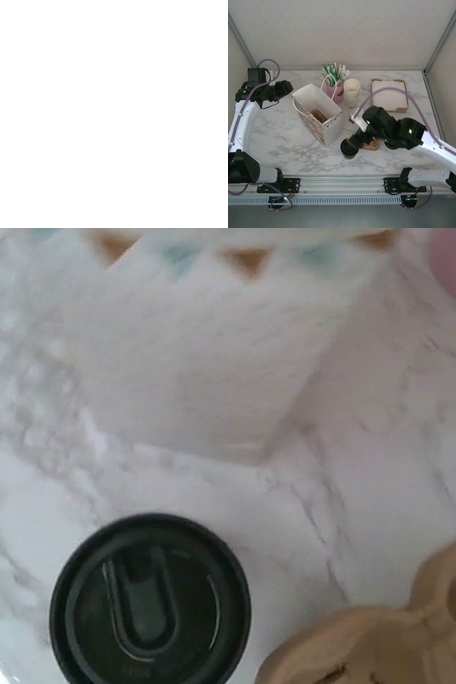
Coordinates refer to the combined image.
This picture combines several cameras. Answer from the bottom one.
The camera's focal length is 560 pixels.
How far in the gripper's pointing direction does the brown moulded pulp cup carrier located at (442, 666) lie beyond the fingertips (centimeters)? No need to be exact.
13

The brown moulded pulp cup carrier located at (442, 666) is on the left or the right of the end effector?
right

